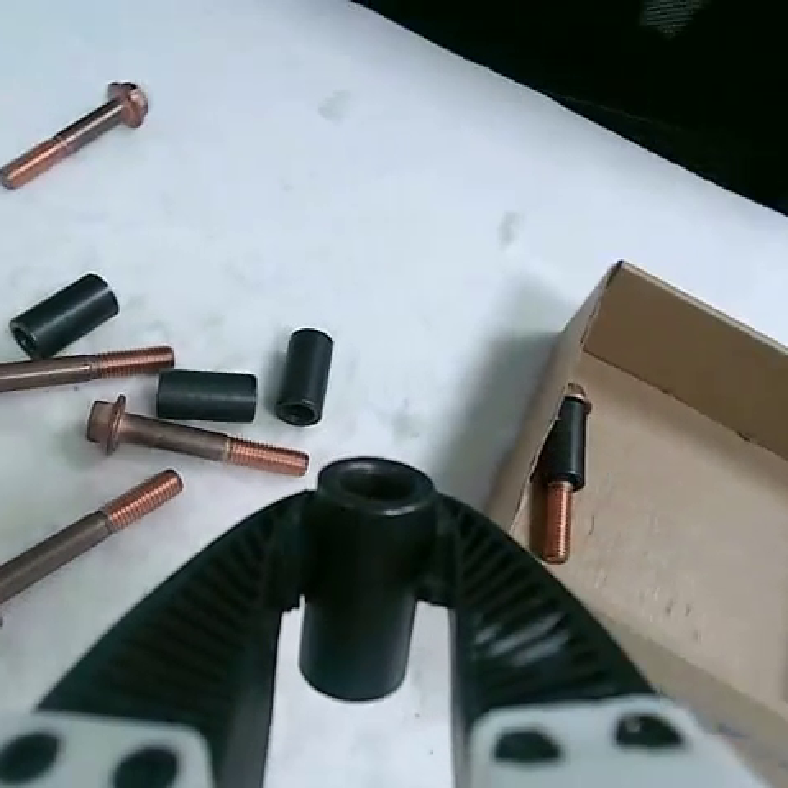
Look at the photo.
**Judging by the image, how wide do you think the black sleeve is, in cm? Roughly is fine. Return JSON.**
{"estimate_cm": 2}

**The cardboard box at (x=747, y=386) from the black sleeve at (x=355, y=575), distance, in cm? Roughly is fine. Return JSON.**
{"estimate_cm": 24}

